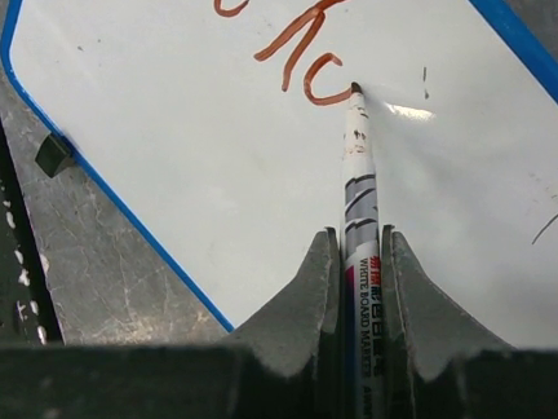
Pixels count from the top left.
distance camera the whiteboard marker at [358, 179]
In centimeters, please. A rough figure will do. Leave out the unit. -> 15
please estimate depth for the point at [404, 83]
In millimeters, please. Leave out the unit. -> 168
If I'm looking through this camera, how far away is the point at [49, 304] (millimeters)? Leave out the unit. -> 337
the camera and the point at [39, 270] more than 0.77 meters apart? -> No
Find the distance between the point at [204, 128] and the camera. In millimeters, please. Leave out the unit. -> 235
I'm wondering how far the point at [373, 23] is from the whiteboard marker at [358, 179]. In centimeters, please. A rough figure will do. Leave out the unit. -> 5
